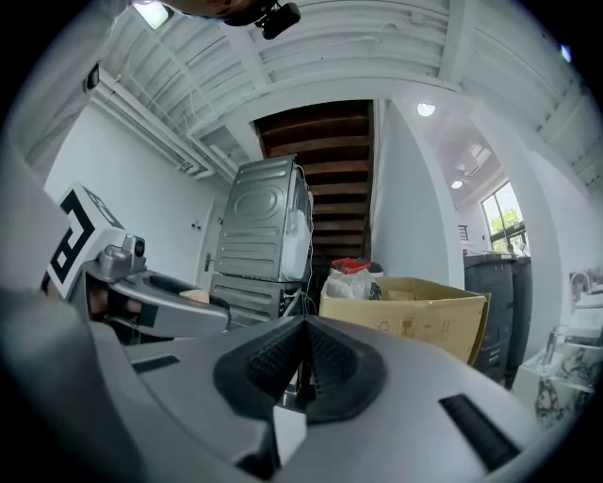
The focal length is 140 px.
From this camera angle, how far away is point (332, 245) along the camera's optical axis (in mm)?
2368

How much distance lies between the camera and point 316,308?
126.0 cm

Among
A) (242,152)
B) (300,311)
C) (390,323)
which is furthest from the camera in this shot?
(242,152)

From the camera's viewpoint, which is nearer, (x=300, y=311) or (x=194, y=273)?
(x=300, y=311)

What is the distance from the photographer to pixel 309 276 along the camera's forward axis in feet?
3.50

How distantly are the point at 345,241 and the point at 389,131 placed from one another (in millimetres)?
1565

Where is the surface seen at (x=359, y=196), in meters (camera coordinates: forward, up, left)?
(1.715, 0.616, -0.701)

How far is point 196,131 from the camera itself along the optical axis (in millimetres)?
1132

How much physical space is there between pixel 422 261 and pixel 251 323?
1037mm

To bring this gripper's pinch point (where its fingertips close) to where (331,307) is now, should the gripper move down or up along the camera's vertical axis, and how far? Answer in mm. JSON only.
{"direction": "down", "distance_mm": 113}

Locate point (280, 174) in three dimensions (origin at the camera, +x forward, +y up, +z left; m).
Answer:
(0.865, 0.452, 0.158)

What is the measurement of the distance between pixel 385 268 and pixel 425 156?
1.16 meters

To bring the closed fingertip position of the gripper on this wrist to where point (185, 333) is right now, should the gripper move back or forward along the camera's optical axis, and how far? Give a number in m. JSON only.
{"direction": "back", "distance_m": 0.023}

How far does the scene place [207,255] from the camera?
2.22 m

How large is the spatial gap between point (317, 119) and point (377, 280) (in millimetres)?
1591

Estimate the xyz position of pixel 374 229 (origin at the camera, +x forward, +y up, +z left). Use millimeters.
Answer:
(2018, 226, -1049)

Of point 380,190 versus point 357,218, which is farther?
point 357,218

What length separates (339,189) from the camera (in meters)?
1.70

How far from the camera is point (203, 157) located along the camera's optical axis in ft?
5.04

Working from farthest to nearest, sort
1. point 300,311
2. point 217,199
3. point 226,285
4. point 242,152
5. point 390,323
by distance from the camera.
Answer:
point 217,199, point 242,152, point 300,311, point 226,285, point 390,323

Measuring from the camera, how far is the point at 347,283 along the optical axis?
58.2cm

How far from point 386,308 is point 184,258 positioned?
8.202 ft

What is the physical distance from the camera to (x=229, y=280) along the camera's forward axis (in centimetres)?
77.0

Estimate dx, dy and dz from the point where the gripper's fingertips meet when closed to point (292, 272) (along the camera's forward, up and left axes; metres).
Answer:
(0.658, -0.096, 0.059)

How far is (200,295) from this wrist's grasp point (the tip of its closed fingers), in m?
0.10

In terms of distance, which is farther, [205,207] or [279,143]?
[205,207]

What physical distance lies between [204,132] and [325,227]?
2.02m
